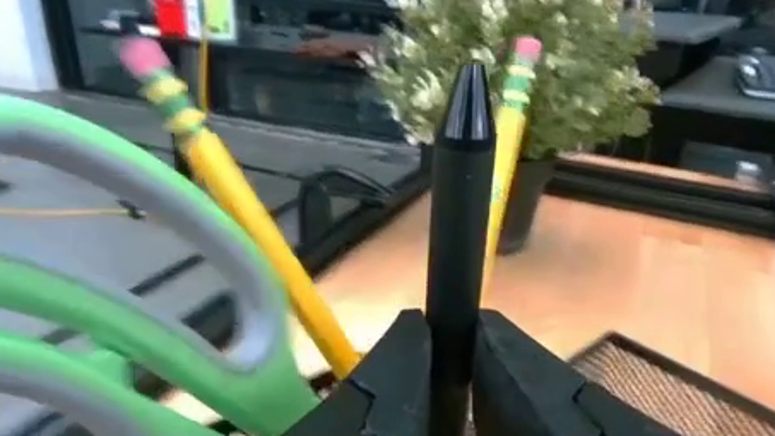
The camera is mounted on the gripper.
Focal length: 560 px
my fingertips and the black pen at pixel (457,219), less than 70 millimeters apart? Yes
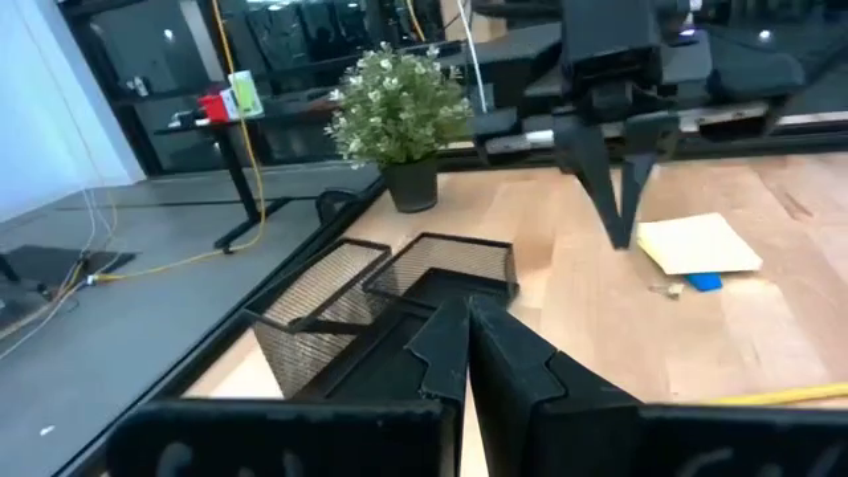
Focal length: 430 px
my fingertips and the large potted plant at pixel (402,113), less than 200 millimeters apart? No
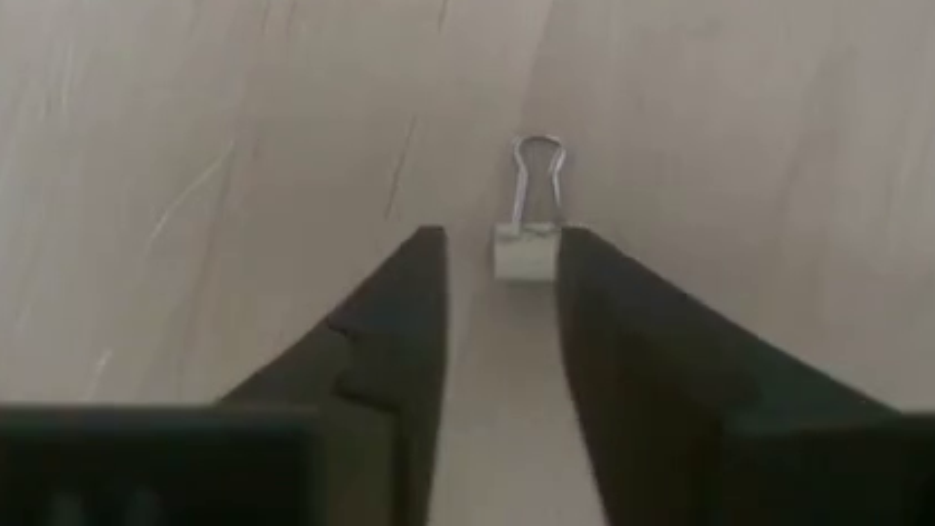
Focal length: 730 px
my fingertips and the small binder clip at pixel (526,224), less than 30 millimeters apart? Yes
